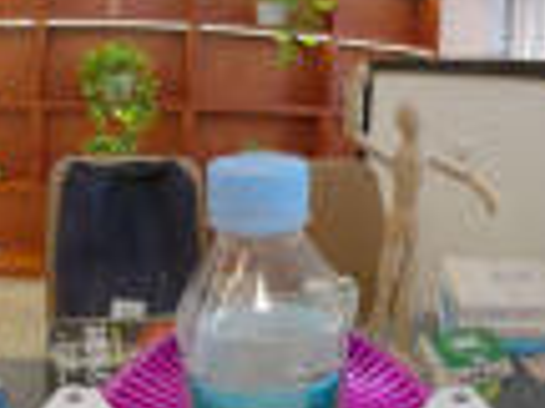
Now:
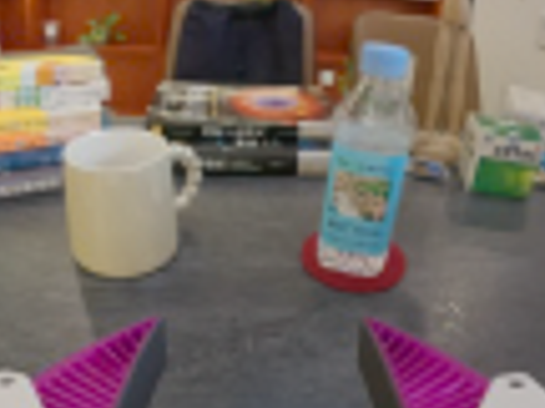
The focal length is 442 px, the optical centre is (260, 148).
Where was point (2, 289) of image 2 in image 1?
out of view
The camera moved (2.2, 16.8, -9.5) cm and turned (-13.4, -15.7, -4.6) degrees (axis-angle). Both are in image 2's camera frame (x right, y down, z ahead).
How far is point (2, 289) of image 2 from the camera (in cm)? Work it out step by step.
Match in image 1: out of view, so can't triangulate
Depth ≈ 26.9 cm
